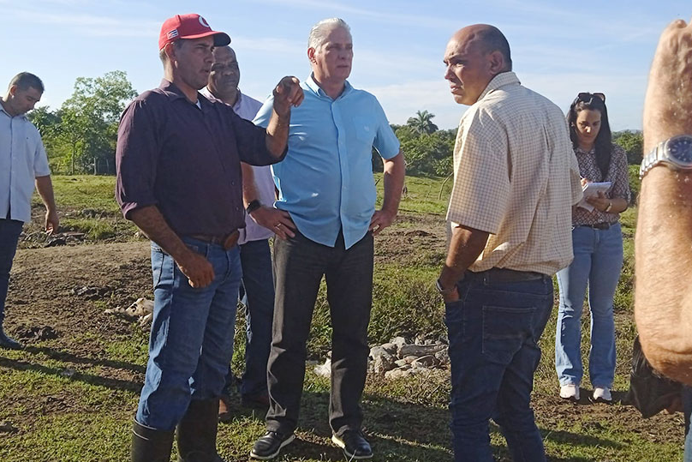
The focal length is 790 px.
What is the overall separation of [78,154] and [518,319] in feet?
219

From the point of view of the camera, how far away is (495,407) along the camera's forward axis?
3.29 meters

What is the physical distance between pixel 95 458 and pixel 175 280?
1.37m

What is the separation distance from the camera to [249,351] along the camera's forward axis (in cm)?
514

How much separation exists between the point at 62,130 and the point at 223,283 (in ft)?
226

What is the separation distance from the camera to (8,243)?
6.30 m

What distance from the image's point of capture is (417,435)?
4.62 metres

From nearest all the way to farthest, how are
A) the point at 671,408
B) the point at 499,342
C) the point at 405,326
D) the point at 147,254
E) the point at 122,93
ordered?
1. the point at 671,408
2. the point at 499,342
3. the point at 405,326
4. the point at 147,254
5. the point at 122,93

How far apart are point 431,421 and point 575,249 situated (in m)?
1.52

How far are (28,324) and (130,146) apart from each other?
4120 mm

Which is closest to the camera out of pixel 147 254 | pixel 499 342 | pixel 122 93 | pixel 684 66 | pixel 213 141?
pixel 684 66

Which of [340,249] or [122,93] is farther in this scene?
[122,93]

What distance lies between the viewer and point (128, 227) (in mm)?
13602

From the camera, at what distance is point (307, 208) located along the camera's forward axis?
4.41 metres

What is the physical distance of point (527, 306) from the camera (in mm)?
3083

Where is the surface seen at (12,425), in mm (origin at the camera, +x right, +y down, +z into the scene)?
(-1984, 1158, 4687)

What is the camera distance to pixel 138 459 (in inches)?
137

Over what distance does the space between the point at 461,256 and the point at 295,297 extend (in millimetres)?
1541

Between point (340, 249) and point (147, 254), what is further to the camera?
point (147, 254)

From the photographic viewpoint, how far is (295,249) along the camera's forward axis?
14.3 feet

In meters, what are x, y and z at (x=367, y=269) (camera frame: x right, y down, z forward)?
(0.13, 0.22, 4.49)

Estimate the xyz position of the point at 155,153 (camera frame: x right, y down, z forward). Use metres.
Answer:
(-0.83, -0.33, 3.45)

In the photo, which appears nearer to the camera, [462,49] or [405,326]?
[462,49]
